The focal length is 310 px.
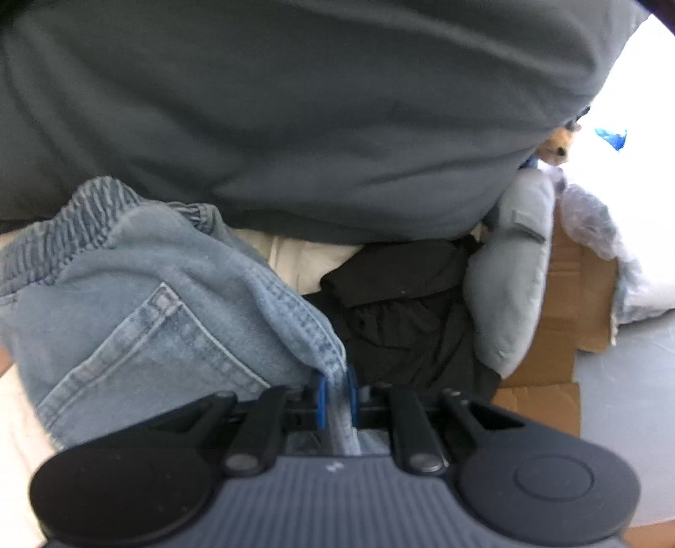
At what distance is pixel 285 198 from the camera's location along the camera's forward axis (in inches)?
8.11

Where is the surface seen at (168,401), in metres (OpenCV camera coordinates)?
(-0.079, 0.054, 0.129)

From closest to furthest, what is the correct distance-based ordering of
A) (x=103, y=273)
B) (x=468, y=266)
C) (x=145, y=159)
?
(x=103, y=273), (x=145, y=159), (x=468, y=266)

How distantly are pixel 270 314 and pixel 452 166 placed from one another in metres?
0.174

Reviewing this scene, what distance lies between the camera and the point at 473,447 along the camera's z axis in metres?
0.061

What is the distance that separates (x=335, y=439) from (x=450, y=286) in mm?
234

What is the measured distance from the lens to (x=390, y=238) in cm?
28.0

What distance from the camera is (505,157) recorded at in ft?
0.697

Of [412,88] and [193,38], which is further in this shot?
[412,88]

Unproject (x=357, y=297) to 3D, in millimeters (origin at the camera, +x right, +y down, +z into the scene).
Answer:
(21, 8, 278)

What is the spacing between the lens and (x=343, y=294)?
277 mm

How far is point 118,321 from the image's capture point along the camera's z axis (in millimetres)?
123

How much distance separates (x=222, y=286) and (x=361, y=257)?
0.560ft

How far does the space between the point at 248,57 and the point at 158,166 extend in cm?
8.9

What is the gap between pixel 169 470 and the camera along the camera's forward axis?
0.050 metres

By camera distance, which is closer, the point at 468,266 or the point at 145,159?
the point at 145,159

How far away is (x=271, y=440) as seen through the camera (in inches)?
2.61
